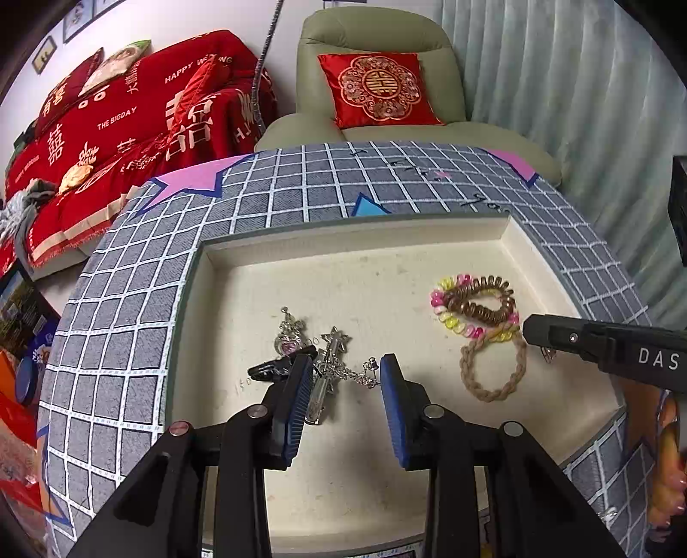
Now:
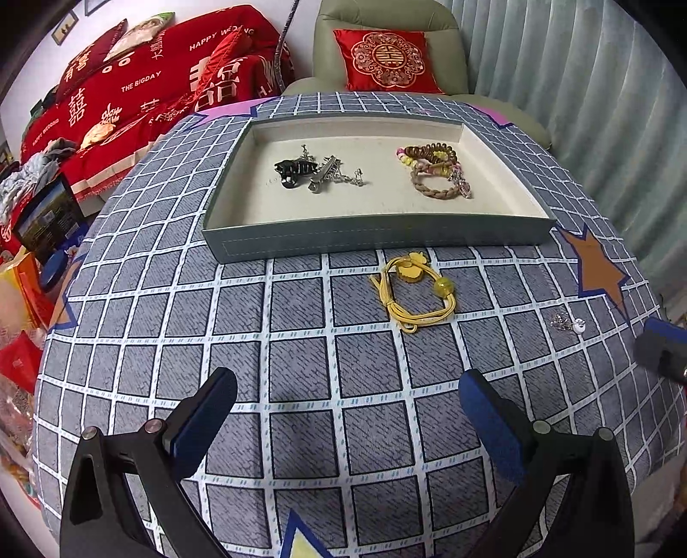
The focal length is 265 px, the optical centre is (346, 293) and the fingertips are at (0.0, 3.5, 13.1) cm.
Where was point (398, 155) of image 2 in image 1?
[434, 307]
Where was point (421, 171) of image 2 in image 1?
[470, 345]
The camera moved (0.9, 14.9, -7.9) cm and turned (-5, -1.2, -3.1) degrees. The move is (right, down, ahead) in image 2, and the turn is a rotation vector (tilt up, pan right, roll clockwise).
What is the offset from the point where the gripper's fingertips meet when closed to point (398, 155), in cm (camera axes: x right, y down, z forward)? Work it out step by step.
Same point in image 1: (434, 307)
Lens distortion: too large to triangulate
Depth ≈ 26.0 cm
Right of the camera ≈ 5.7 cm
Down from the camera ≈ -15.3 cm
Offset = (right, down, depth) - fingertips = (5.7, -15.3, 26.0) - (0.0, 3.5, 13.1) = (5.7, -18.8, 12.9) cm
Is that point where the fingertips would close? no
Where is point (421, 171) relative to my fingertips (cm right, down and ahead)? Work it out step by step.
Same point in image 1: (470, 345)
Lens distortion: too large to triangulate
Depth ≈ 24.2 cm
Right of the camera ≈ 7.6 cm
Down from the camera ≈ -12.4 cm
Offset = (right, down, depth) - fingertips = (7.6, -12.4, 24.2) - (0.0, 3.5, 13.1) = (7.6, -15.9, 11.1) cm
Is that point where the fingertips would close? no
